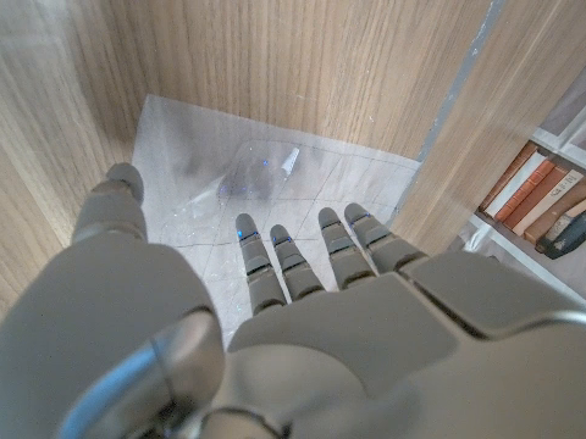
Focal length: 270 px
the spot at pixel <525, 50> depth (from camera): 12.4 in
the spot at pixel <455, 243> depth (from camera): 24.9 in
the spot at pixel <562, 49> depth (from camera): 13.9 in
